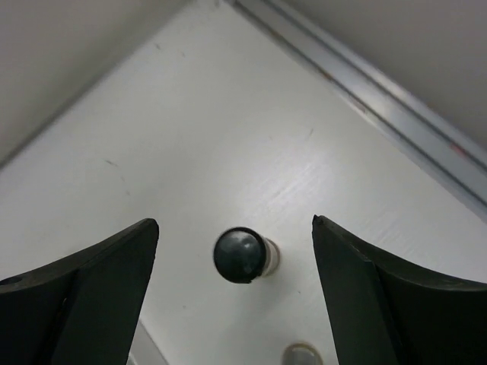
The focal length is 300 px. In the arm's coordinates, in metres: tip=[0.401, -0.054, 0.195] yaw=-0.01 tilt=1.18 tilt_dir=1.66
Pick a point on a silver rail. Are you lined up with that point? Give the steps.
Silver rail: pixel (396, 122)
Where the gripper would land, going straight down: (262, 239)
Offset right in the picture ≈ 0.130 m
Offset up in the picture ≈ 0.130 m
Picture right, in the arm's axes = (cos(yaw), sin(yaw)) = (cos(-0.01), sin(-0.01)) = (1.000, -0.010)
Picture up, in the arm's axes = (-sin(yaw), cos(yaw)) = (0.010, 1.000)
Move = offset right × picture right + offset up × picture up = 0.130 × (1.000, -0.010) + 0.130 × (0.010, 1.000) = (0.131, 0.129) m
Target = tip + move = (0.401, -0.054) + (0.131, 0.129) = (0.532, 0.075) m
Distance to move = √(0.131² + 0.129²) = 0.184 m
Lined up (within 0.02 m)? 0.184 ≥ 0.02, so no
